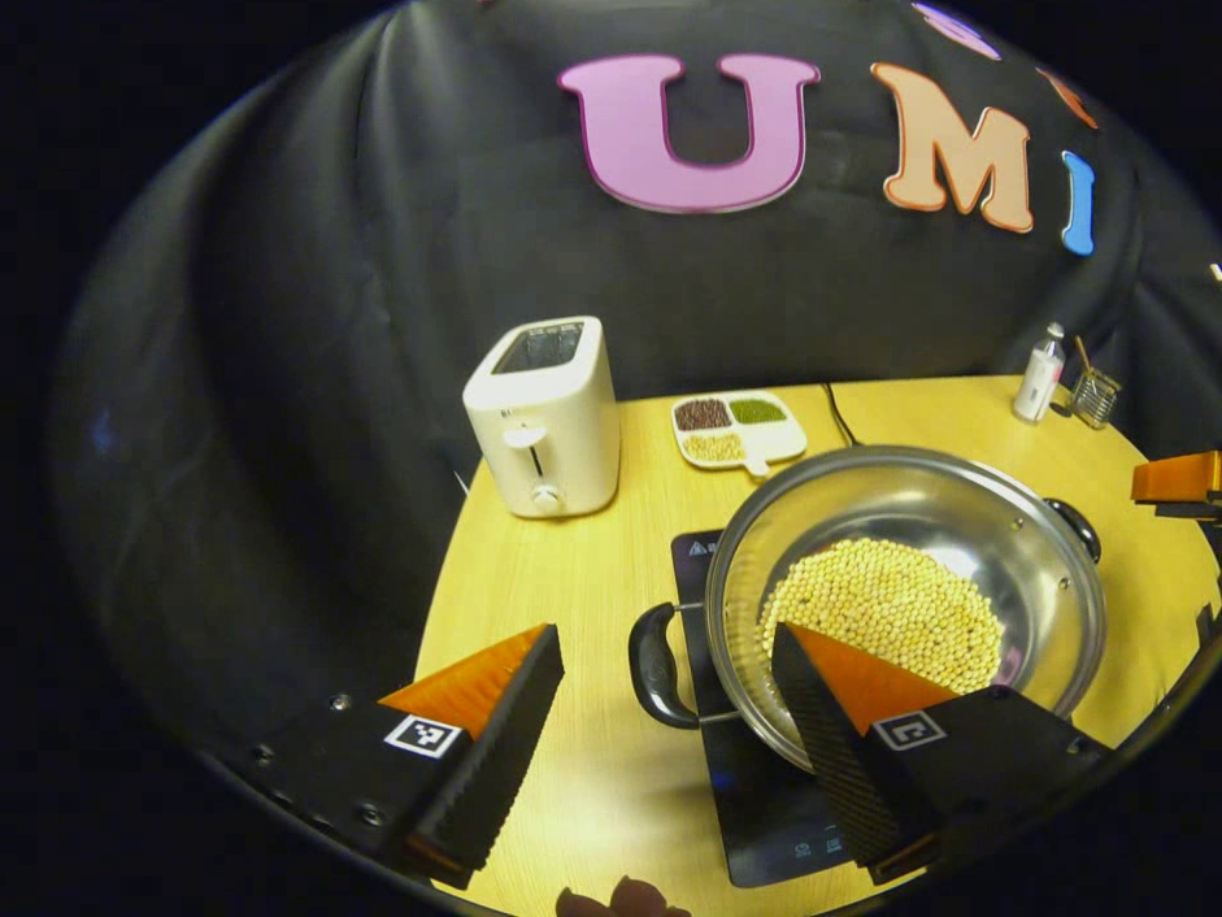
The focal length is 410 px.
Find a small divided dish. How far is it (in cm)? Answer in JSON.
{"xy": [739, 431], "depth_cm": 50.2}
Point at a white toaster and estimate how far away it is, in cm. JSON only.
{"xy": [542, 412], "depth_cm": 32.3}
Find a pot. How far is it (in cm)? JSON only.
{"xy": [912, 496], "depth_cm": 26.9}
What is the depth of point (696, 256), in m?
0.451
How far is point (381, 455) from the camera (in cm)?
47.1
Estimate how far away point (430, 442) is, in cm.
54.7
